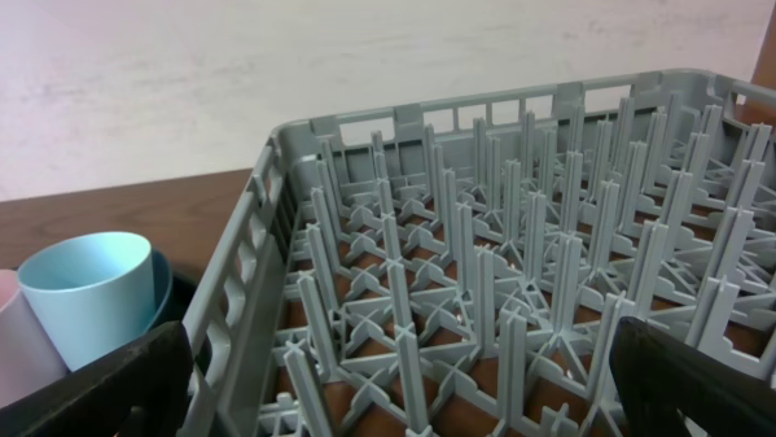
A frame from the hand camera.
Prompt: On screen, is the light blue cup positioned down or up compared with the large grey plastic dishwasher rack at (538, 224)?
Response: Down.

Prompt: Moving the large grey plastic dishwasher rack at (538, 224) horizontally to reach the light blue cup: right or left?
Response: Left.

